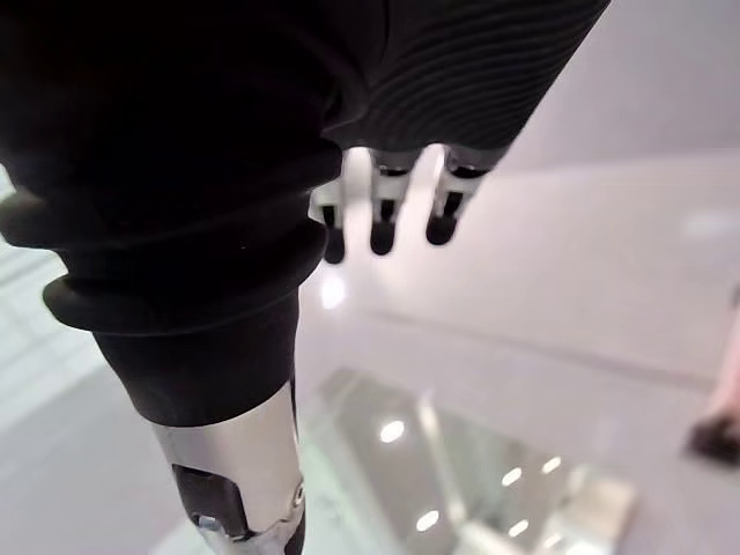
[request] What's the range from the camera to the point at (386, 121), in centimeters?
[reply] Around 8.6 centimeters
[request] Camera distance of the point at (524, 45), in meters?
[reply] Around 0.068 meters
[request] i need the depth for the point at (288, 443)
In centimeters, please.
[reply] Around 9.9 centimeters
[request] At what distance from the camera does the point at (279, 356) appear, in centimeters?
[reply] Around 8.2 centimeters
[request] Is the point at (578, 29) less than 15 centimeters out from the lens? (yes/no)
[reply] Yes
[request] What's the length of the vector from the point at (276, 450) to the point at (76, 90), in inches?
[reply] Around 3.3 inches
